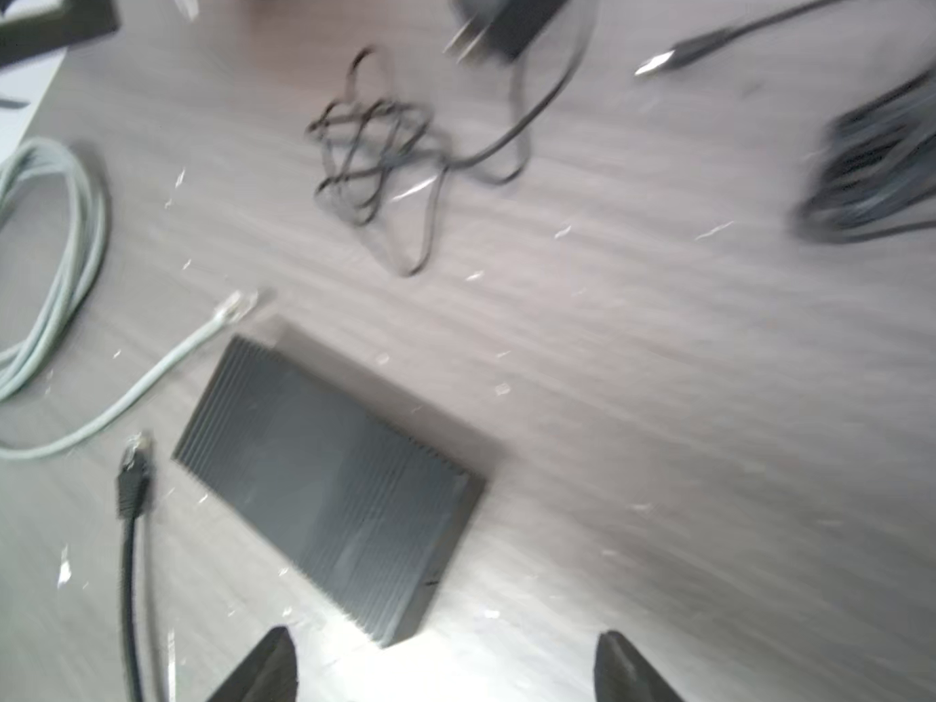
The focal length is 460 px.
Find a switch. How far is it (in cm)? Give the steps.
Location: (329, 482)
Edges: (283, 556), (373, 403)
Size in pixels = √((373 − 283)² + (556 − 403)²) = 178 px
Physical size ≈ 6.9 cm
Distance = focal length × physical size ÷ size in pixels = 460 × 6.9 ÷ 178 = 17.8 cm
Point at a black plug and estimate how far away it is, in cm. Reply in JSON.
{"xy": [136, 469], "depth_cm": 25.9}
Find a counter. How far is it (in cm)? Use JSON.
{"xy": [738, 439], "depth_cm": 15.9}
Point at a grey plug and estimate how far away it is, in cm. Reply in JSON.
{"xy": [241, 306], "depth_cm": 26.6}
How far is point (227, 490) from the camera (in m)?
0.207
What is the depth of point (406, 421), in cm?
20.9
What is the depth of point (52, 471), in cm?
30.0
